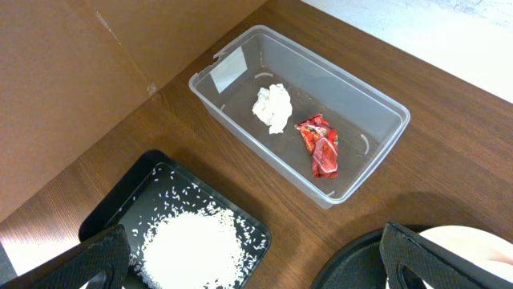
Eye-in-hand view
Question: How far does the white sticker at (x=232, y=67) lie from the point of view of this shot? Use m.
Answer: 0.503 meters.

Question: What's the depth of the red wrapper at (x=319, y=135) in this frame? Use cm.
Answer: 44.9 centimeters.

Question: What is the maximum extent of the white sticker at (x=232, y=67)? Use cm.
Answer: 7.9 centimeters.

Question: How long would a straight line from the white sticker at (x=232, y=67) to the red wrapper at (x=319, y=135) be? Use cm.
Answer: 21.0 centimeters.

